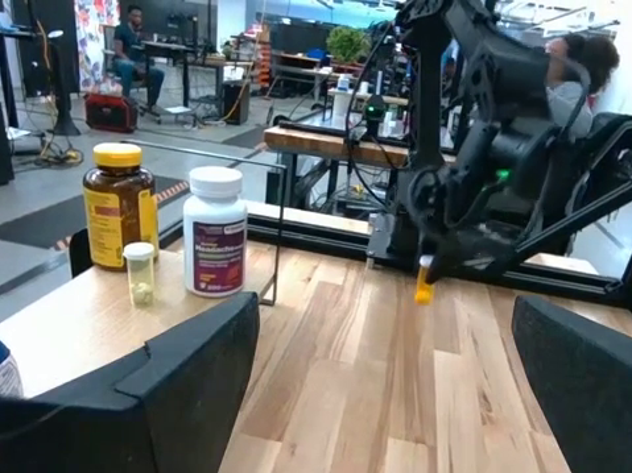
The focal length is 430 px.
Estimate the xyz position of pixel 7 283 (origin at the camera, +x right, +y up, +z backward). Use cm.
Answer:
(-130.0, -20.2, -192.0)

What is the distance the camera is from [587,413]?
74mm

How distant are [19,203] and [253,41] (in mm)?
3040

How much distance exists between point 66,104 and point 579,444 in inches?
178.12

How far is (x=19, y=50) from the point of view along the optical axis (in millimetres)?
3783

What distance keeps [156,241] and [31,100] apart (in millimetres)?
4275

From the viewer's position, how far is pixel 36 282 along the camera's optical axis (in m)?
1.95

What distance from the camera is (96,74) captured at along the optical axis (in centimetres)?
469.0

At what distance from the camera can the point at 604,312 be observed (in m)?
0.59

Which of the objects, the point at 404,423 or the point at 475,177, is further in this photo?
the point at 475,177

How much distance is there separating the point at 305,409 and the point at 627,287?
53.1 cm

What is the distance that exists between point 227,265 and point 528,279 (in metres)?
0.46

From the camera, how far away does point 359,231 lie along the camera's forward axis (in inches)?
30.08

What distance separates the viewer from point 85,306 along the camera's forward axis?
17.44 inches

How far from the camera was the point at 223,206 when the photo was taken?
1.436 feet

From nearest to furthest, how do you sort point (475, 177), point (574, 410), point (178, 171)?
point (574, 410), point (475, 177), point (178, 171)

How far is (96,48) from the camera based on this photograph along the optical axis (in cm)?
463.8

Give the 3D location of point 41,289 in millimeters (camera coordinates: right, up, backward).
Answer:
(-1151, -223, -1902)

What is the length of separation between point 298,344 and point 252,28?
16.158 ft

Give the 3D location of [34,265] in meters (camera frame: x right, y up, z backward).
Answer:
(-1.285, -0.134, -2.075)

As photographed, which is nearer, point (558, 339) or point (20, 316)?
point (558, 339)

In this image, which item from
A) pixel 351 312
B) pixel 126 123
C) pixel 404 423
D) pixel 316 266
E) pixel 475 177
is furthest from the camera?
pixel 126 123

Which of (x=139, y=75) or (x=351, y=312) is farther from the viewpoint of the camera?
(x=139, y=75)
